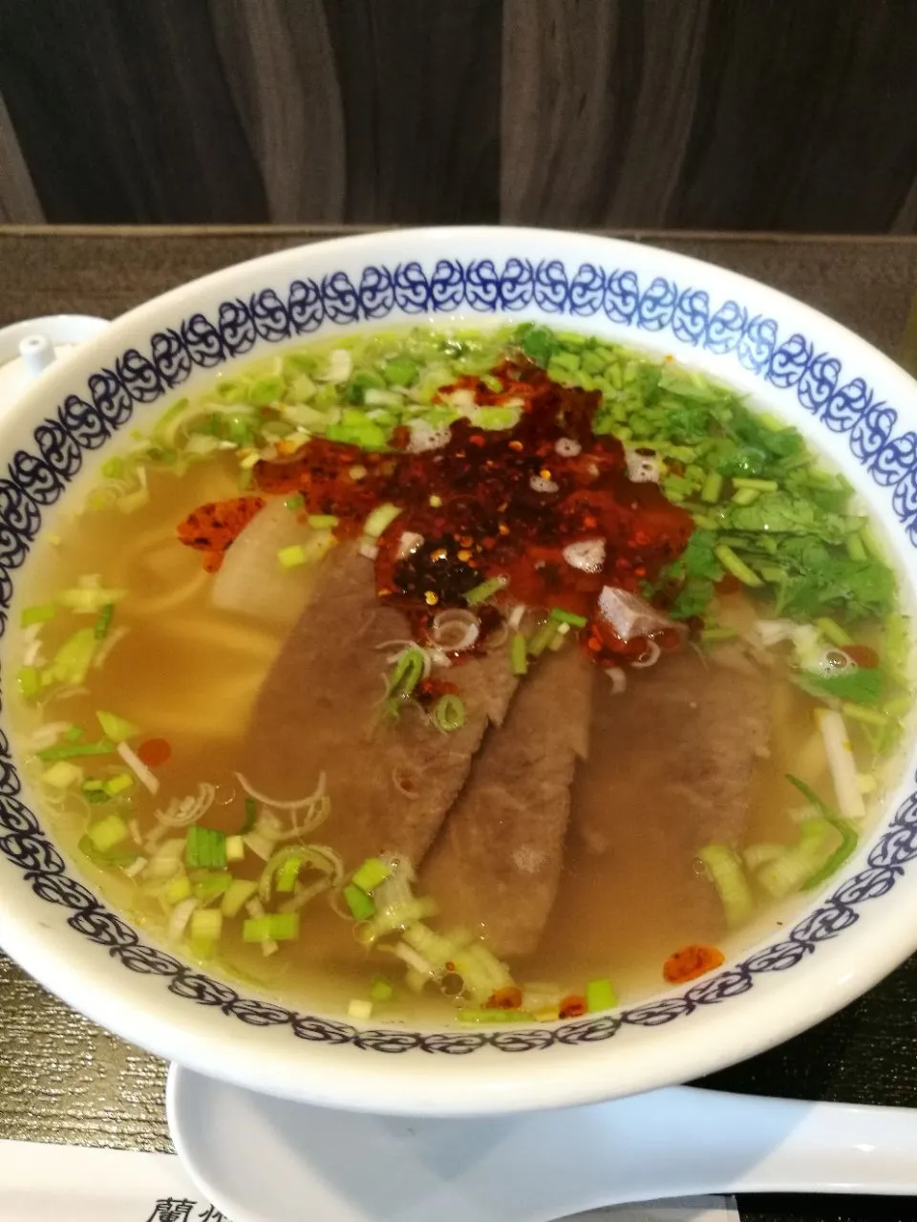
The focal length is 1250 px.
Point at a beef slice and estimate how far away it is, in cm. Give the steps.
Position in the image: (351, 726)
Edges: (323, 562), (411, 861)
Size in the image = sqrt((411 - 323)**2 + (861 - 562)**2) = 312 px
Actual size ~ 6.8 cm
Depth = focal length * actual size / size in the image = 1250 * 6.8 / 312 = 27.2 cm
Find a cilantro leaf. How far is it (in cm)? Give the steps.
Position in the image: (785, 517)
Edges: (715, 509), (859, 525)
Size in the image = sqrt((859 - 715)**2 + (525 - 509)**2) = 145 px
Actual size ~ 3.5 cm
Depth = focal length * actual size / size in the image = 1250 * 3.5 / 145 = 30.2 cm
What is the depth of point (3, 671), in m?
0.270
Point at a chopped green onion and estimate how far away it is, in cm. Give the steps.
Position in the image: (838, 826)
Edges: (797, 776), (834, 871)
Size in the image = sqrt((834 - 797)**2 + (871 - 776)**2) = 102 px
Actual size ~ 2.0 cm
Depth = focal length * actual size / size in the image = 1250 * 2.0 / 102 = 24.5 cm
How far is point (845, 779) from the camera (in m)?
0.263
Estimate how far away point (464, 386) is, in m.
0.347
